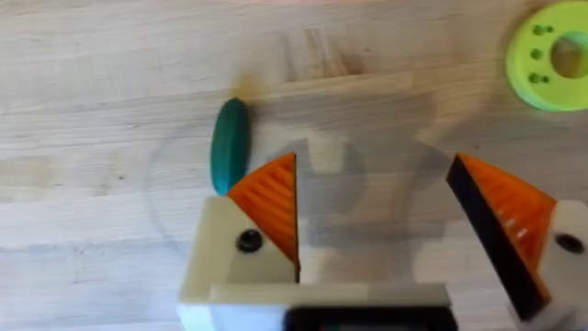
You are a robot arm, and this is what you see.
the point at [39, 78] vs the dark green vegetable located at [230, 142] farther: The point at [39, 78].
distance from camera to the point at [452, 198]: 12.4 inches.
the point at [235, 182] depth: 12.0 inches.
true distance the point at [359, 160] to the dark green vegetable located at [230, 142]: 4.9 inches.
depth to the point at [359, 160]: 12.7 inches.
